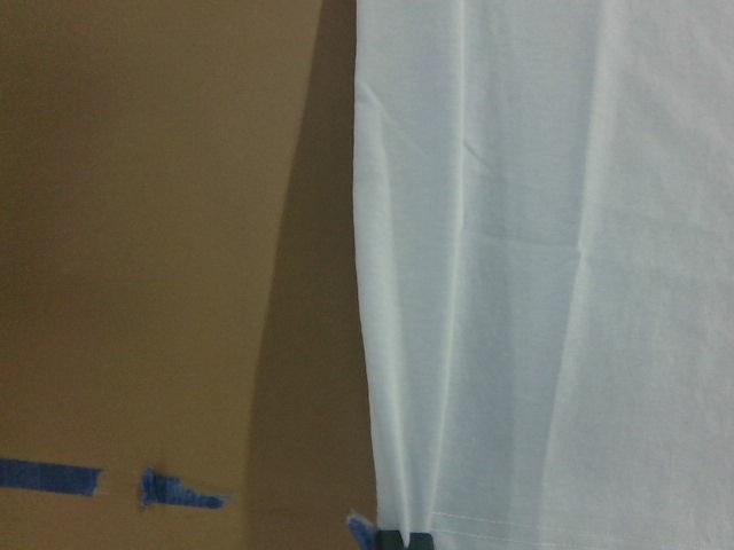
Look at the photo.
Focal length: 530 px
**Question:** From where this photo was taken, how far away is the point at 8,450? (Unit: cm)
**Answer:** Roughly 19.6 cm from the viewpoint.

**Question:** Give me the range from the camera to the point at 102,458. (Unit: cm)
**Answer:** I'd estimate 20.1 cm.

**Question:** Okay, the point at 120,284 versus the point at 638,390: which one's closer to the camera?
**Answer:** The point at 120,284, it seems.

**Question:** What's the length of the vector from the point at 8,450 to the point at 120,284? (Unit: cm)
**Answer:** I get 7.2 cm.

